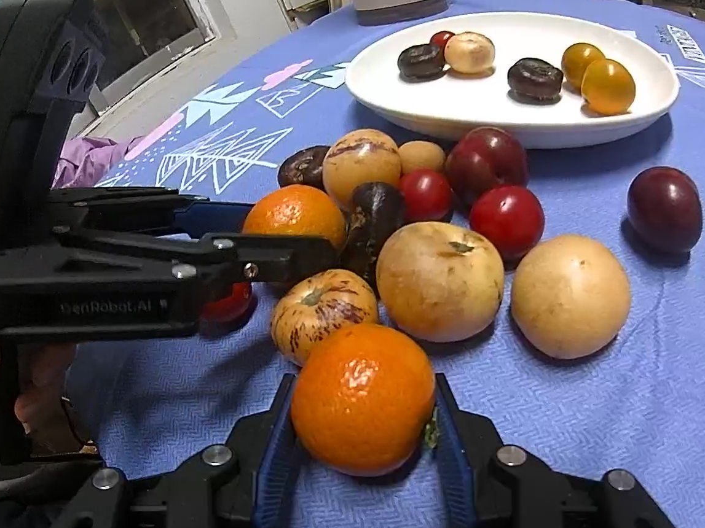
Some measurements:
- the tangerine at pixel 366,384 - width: 3.7 centimeters
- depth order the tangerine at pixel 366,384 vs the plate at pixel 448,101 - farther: the plate
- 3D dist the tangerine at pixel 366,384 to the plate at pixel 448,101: 23.0 centimeters
